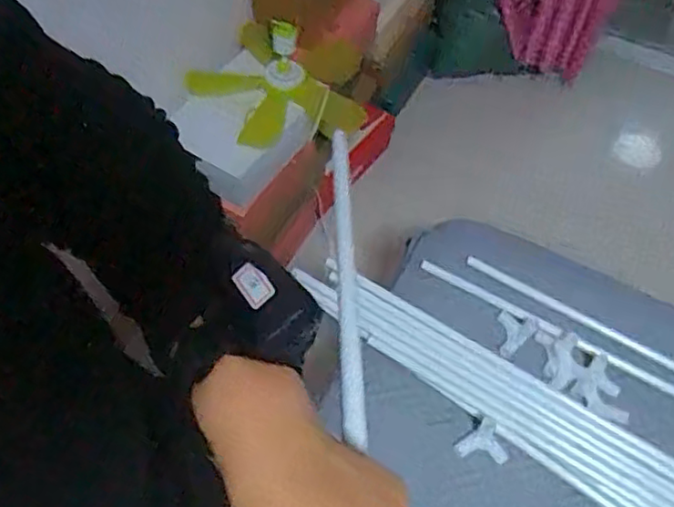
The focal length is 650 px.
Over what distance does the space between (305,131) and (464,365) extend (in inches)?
24.58

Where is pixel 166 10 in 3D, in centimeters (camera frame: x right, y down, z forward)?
(-37.6, -53.5, 142.8)

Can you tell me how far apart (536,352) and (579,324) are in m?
0.08

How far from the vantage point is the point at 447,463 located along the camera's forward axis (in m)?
0.87

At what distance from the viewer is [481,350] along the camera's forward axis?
941mm

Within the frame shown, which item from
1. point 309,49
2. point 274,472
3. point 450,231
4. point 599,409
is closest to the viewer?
point 274,472

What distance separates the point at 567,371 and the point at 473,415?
0.518 ft

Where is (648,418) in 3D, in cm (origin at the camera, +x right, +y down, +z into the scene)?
(43.2, 22.8, 89.7)

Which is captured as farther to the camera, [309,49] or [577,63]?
[577,63]

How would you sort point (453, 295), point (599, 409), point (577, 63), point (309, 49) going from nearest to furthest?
1. point (599, 409)
2. point (453, 295)
3. point (309, 49)
4. point (577, 63)

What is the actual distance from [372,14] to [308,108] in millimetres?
434

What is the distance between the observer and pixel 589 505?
2.751 feet

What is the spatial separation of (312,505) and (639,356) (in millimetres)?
780

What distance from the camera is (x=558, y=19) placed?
1899mm

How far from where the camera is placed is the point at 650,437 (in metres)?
0.89

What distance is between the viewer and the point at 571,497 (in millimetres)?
843

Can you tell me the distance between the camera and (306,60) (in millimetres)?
1522

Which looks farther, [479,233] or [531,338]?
[479,233]

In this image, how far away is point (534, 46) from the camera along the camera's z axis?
202.5 centimetres

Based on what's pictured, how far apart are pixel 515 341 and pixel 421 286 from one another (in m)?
0.16

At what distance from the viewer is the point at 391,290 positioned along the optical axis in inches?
39.36

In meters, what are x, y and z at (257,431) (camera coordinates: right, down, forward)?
(-0.038, 0.085, 0.308)

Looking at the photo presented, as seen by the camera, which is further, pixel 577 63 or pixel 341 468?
pixel 577 63
